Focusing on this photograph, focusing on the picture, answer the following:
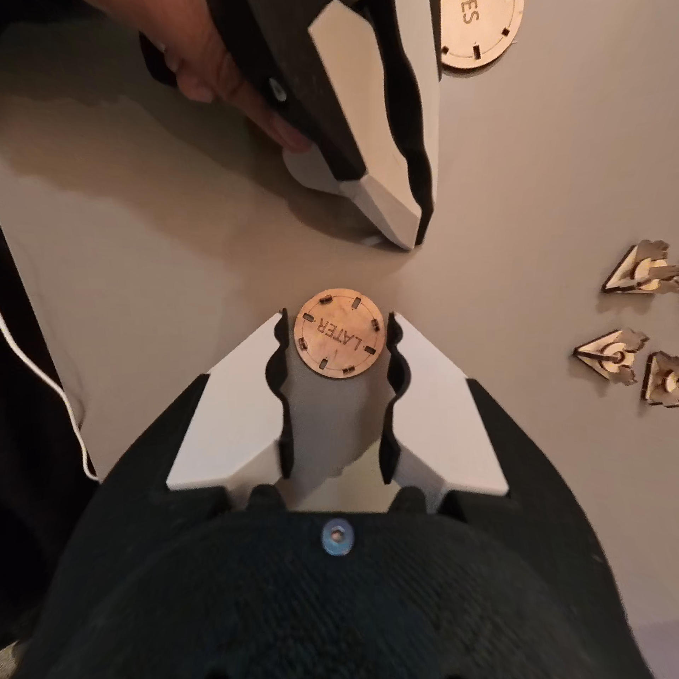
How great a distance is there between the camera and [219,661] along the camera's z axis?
0.123 feet

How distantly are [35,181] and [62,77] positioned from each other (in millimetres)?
55

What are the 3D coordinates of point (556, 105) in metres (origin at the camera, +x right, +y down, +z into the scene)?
(0.114, -0.123, 0.150)

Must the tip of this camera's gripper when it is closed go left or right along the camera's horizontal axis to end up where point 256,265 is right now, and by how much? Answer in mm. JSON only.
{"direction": "left", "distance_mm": 47}

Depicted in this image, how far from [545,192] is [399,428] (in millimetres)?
165

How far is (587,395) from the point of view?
0.175 m

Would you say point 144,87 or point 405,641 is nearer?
point 405,641

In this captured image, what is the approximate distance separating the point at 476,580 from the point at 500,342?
0.150 meters

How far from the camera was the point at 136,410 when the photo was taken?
0.176 metres

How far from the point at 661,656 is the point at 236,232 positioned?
41.0cm

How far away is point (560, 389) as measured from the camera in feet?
0.572

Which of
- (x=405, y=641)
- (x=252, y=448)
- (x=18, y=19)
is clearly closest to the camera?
(x=405, y=641)

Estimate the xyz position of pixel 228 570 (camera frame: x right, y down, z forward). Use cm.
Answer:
(-1.8, 3.7, 4.6)

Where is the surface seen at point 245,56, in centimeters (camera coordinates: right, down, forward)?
(-2.4, -7.1, 7.2)

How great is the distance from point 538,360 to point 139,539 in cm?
19.8

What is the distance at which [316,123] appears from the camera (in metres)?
0.082

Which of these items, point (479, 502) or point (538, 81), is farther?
point (538, 81)

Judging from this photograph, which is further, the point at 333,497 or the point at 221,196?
the point at 333,497

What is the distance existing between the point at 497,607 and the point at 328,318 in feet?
0.448

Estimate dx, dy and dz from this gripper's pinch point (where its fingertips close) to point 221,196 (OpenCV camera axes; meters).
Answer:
(-0.065, -0.065, 0.004)

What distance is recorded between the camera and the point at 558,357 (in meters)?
0.171

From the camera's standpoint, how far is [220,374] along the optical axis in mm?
92

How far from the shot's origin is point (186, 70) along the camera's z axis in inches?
4.17

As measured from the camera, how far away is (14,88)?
149 millimetres

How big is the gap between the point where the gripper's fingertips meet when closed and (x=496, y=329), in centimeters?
9.5

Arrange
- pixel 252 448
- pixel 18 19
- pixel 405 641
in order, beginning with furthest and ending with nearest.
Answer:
pixel 18 19
pixel 252 448
pixel 405 641

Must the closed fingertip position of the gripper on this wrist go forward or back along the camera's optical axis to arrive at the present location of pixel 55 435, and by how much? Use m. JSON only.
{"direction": "forward", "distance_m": 0.022}
